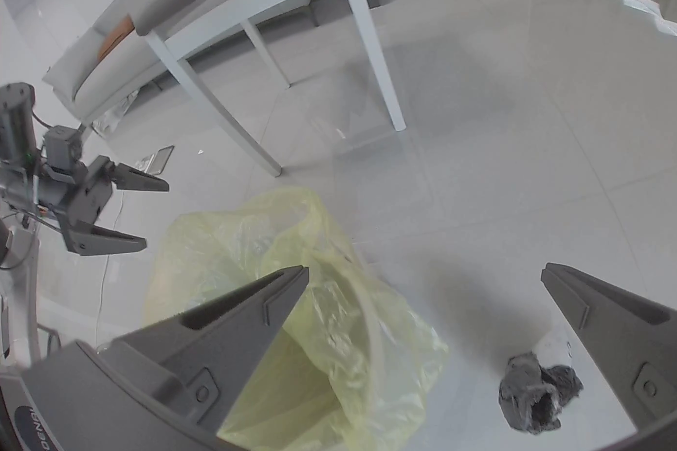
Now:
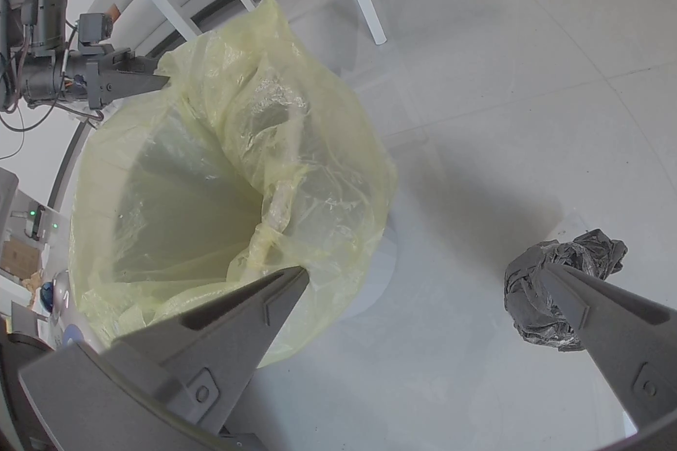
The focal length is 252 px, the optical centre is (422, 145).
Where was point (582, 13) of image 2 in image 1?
[591, 111]
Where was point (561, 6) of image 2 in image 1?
[572, 102]
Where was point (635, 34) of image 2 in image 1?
[639, 137]
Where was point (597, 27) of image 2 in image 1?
[604, 130]
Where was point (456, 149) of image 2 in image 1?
[467, 258]
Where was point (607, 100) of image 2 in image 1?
[603, 215]
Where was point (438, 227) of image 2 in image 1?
[448, 327]
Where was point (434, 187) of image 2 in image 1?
[446, 292]
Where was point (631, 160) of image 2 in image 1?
[616, 274]
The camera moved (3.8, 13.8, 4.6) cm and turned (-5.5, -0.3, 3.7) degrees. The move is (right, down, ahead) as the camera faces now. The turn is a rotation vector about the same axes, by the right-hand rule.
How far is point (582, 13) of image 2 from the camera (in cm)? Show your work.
Match in image 1: (591, 111)
Lens distortion: too large to triangulate
Depth ≈ 46.4 cm
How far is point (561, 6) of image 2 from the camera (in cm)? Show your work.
Match in image 1: (572, 102)
Lens distortion: too large to triangulate
Depth ≈ 48.8 cm
